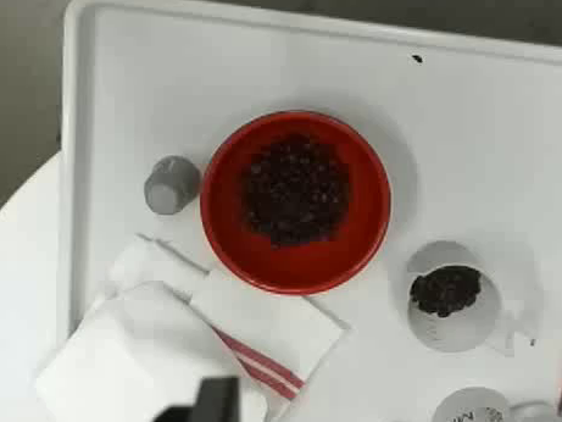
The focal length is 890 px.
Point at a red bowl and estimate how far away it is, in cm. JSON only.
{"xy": [311, 268], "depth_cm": 82.5}
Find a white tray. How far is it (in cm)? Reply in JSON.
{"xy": [543, 54], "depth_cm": 75.8}
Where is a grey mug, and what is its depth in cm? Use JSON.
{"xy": [467, 420], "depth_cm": 86.7}
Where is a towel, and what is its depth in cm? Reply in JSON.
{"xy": [151, 359], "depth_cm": 81.8}
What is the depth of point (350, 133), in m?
0.765
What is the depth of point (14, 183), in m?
1.650
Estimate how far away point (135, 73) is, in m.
0.796
